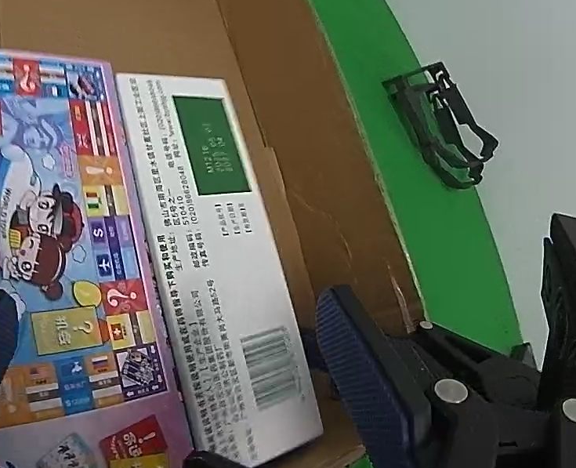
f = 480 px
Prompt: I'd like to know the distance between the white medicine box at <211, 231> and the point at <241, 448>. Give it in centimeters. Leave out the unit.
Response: 9.1

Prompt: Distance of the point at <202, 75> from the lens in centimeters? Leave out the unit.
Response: 28.7

